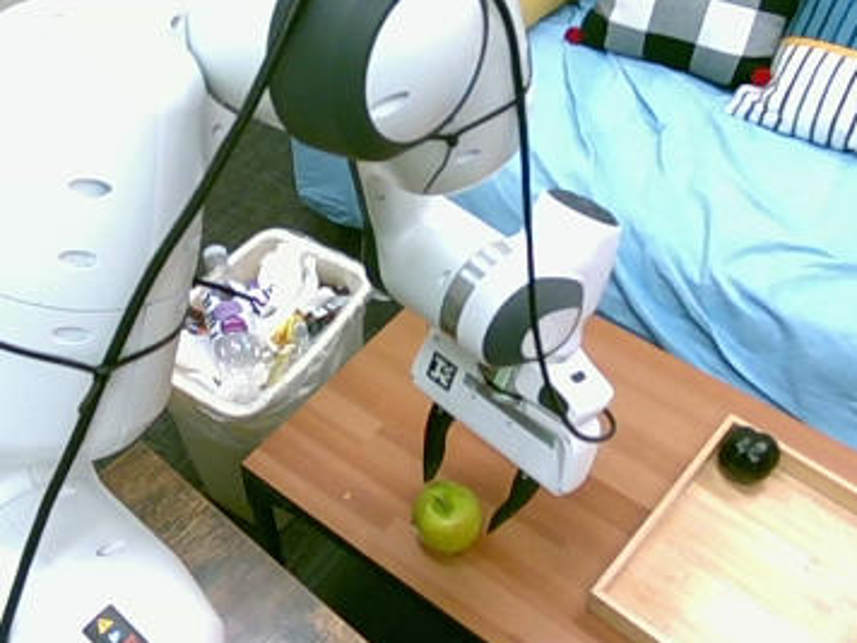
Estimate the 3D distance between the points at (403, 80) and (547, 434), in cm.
54.6
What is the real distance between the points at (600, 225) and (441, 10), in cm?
43.4
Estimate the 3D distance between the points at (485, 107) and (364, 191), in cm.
21.1
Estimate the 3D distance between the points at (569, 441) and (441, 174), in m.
0.359
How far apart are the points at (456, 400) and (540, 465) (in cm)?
10.7
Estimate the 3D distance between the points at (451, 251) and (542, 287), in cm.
8.0
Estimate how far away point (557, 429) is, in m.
0.860
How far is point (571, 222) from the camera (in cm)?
78.2
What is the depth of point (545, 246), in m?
0.768
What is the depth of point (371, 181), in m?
0.710
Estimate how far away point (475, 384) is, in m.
0.920
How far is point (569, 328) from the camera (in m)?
0.794
